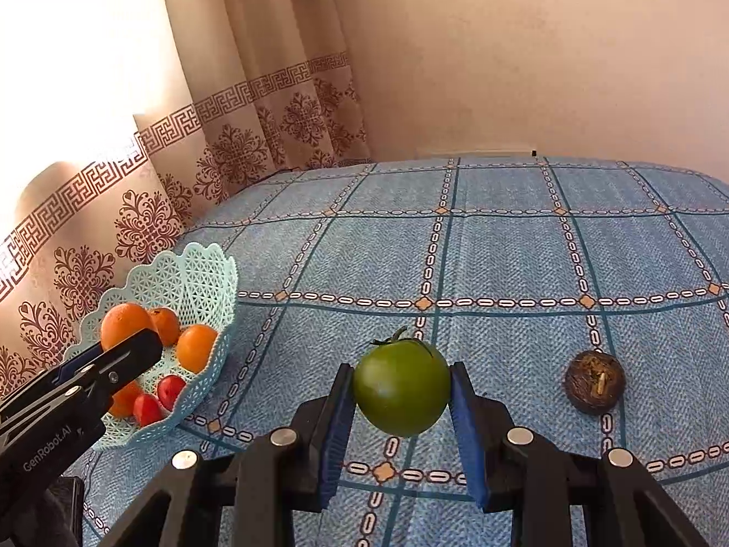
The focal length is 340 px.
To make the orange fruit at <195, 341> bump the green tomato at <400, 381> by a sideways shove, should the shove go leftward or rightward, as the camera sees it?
rightward
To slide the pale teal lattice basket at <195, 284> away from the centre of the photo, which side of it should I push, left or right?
right
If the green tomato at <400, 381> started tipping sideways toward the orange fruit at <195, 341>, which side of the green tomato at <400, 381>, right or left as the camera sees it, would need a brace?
left
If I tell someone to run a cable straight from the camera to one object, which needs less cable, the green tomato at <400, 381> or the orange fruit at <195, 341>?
the green tomato
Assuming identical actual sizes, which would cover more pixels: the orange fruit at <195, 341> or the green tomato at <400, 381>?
the green tomato
